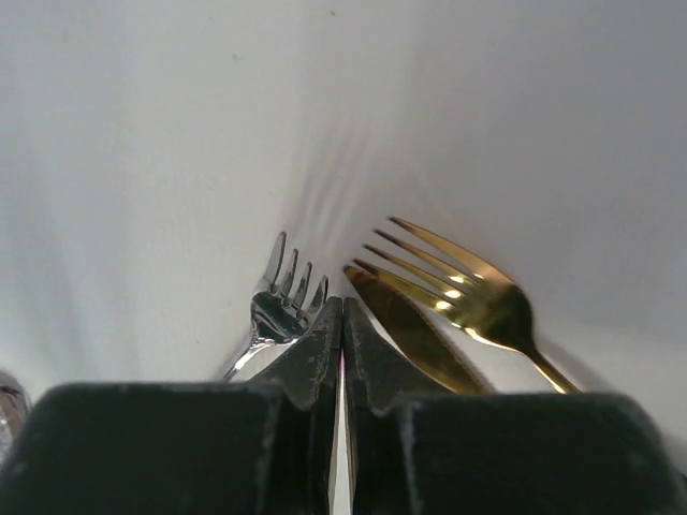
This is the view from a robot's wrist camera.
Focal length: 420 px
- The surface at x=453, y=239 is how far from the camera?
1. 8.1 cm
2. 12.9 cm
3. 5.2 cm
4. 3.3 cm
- 2
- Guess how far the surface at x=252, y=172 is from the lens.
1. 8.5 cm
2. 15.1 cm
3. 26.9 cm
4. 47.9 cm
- 2
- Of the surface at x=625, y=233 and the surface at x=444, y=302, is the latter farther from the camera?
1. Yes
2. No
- 1
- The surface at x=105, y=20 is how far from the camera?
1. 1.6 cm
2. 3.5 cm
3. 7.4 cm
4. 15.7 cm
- 4
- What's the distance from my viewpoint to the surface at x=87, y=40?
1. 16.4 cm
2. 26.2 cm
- 1
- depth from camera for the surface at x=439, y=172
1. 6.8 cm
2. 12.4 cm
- 2
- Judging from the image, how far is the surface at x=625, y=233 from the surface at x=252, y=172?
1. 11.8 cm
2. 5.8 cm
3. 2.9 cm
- 1
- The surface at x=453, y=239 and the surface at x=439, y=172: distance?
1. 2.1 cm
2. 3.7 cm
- 1
